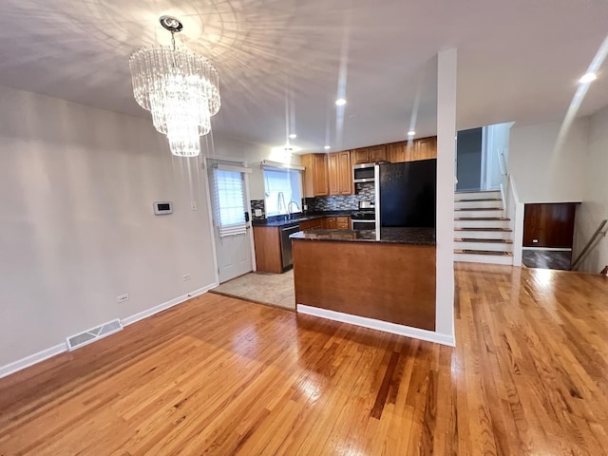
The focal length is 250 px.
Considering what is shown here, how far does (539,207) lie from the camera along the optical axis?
505 centimetres

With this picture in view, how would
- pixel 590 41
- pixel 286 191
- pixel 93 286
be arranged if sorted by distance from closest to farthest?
pixel 590 41
pixel 93 286
pixel 286 191

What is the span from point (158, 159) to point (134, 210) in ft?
2.34

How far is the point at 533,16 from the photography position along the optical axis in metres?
1.55

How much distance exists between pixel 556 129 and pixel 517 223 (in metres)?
1.94

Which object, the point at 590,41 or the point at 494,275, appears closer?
the point at 590,41

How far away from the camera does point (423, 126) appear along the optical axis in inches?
156

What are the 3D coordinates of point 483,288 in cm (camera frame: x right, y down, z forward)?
(235, 79, 327)

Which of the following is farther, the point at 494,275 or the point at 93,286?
the point at 494,275

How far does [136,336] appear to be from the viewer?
255 centimetres

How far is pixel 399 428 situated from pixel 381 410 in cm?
14

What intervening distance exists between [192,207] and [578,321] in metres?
4.48

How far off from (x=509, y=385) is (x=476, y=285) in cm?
198

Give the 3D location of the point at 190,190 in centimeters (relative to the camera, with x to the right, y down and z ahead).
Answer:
(-158, -52, 348)

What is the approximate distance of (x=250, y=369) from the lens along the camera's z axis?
1.96m

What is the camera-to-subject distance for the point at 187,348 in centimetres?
230

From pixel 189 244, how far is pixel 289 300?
1599 mm

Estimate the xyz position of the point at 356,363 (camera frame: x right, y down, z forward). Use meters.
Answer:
(0.42, 1.07, 1.97)

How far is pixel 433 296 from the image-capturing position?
7.04ft

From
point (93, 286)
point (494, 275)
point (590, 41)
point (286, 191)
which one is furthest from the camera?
point (286, 191)

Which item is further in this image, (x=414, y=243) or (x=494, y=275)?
(x=494, y=275)

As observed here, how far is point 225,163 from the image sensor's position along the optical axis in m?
4.00

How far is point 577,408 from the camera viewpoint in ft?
4.77
